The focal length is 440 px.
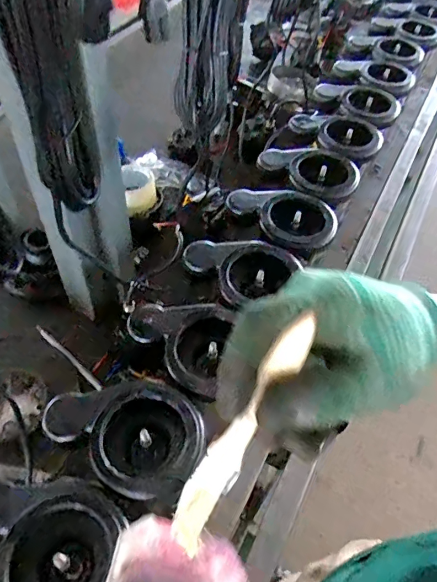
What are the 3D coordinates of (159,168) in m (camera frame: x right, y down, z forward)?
(-0.121, -0.250, 0.892)

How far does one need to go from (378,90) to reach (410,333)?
2.610 feet

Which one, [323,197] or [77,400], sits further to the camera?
[323,197]

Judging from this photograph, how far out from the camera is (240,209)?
65.2 cm

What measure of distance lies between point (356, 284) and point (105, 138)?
1.271ft

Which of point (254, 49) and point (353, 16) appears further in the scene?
point (353, 16)

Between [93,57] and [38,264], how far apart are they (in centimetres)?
35.7

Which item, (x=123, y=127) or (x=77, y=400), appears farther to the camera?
(x=123, y=127)

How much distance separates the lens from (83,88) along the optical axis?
450mm

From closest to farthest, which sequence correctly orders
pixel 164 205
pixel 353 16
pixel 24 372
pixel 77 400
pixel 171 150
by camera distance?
pixel 77 400, pixel 24 372, pixel 164 205, pixel 171 150, pixel 353 16

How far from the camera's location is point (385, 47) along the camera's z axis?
3.124 feet

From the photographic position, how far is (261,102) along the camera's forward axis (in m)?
1.022

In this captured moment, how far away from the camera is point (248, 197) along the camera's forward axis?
665 mm

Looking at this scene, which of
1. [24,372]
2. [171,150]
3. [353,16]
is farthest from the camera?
[353,16]

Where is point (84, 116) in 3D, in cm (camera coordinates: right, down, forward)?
(-14.5, -18.9, 47.1)

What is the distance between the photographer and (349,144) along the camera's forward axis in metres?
0.760

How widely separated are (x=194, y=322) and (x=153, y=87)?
530 mm

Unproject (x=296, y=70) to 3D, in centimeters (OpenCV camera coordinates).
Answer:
(21.1, -59.7, 117.7)

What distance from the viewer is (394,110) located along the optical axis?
816 millimetres

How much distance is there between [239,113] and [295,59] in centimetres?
34.0

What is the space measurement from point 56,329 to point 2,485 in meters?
0.301

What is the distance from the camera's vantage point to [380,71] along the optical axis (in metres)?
0.874

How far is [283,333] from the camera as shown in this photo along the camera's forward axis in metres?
0.204
